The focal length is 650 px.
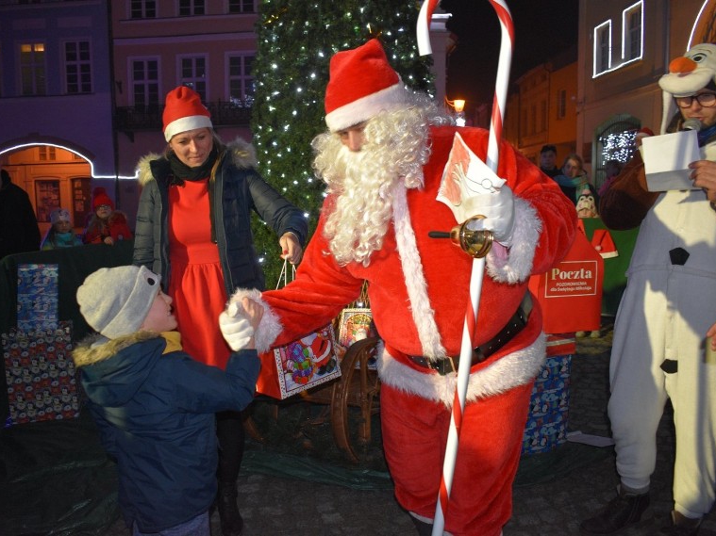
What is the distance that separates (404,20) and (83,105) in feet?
69.9

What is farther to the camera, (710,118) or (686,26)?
(686,26)

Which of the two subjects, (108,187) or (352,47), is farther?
(108,187)

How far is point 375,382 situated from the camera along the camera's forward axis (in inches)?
170

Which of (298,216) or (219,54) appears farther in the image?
(219,54)

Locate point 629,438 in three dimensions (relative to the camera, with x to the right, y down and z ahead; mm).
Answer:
(1284, 808, 3079)

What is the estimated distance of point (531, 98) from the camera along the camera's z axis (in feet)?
112

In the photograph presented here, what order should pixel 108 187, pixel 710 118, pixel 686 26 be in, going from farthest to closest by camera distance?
pixel 108 187 → pixel 686 26 → pixel 710 118

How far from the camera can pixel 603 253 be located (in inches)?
313

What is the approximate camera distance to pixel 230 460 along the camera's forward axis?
3.21 metres

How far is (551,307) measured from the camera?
175 inches

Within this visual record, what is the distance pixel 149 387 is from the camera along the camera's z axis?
2285mm

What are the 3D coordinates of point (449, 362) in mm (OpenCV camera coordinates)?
(309, 318, 2187)

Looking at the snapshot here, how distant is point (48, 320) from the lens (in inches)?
213

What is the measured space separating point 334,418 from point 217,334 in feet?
4.25

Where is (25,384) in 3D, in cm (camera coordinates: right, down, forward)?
(-267, 94, 515)

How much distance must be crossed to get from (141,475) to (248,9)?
935 inches

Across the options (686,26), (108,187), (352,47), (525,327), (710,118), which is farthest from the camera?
(108,187)

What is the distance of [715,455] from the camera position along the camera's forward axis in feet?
9.59

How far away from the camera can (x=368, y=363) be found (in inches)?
174

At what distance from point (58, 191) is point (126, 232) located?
19.1 m

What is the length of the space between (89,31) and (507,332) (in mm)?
25105

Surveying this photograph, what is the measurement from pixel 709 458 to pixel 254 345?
2.13m
